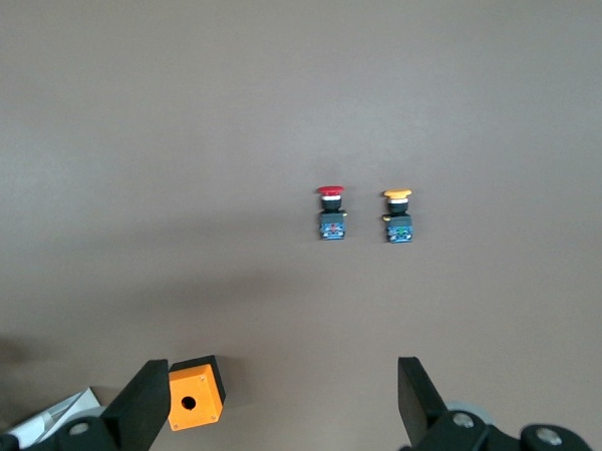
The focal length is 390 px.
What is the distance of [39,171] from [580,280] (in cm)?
85.5

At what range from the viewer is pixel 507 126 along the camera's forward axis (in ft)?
1.869

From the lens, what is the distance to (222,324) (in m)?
0.619

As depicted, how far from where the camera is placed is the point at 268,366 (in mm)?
629

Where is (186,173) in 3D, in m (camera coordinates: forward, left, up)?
(0.585, 0.172, 0.078)

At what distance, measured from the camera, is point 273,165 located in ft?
1.908

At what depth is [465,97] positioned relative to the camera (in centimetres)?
56.4

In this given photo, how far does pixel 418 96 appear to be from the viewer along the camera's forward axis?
0.565 meters

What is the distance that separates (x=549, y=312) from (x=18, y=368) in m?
0.861

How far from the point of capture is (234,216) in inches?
23.37

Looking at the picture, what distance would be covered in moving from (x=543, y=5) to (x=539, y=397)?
61.2 centimetres

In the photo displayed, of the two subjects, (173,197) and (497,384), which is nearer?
(173,197)

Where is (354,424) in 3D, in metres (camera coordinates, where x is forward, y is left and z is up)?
(0.643, -0.089, -0.332)

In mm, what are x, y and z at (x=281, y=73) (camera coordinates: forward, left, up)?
(562, 28, 221)

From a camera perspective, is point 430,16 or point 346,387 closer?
point 430,16

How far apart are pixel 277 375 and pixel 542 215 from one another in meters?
0.488

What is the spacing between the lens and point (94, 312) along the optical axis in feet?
2.027

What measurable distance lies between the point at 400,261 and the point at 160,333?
0.398 meters

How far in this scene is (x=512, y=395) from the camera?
0.633 metres

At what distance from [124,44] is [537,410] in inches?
34.16
